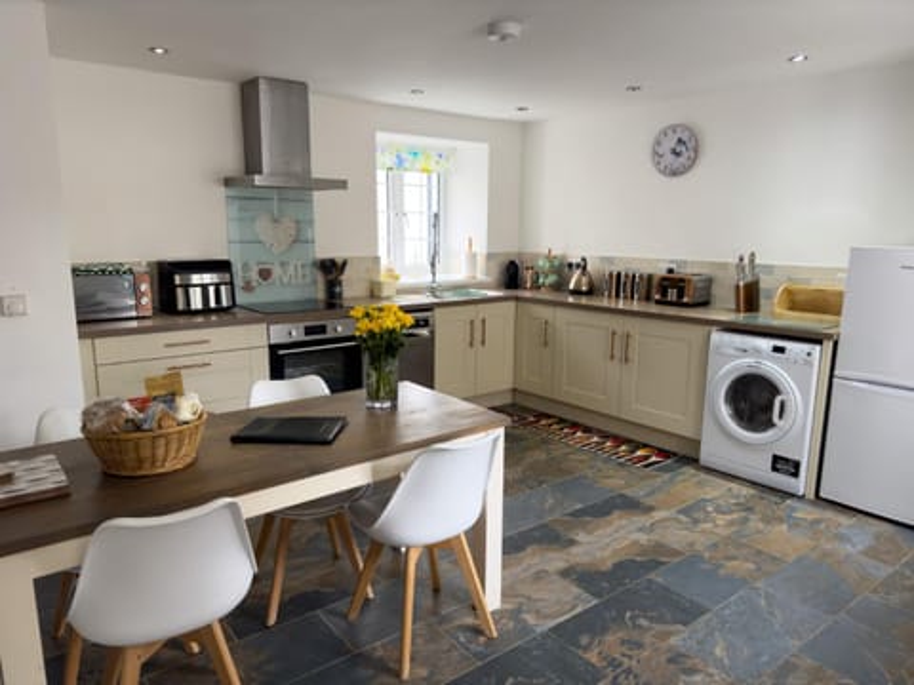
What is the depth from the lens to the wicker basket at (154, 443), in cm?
162.3
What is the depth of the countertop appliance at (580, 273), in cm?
495.7
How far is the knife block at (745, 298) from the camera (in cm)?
395.5
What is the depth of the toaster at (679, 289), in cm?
423.0
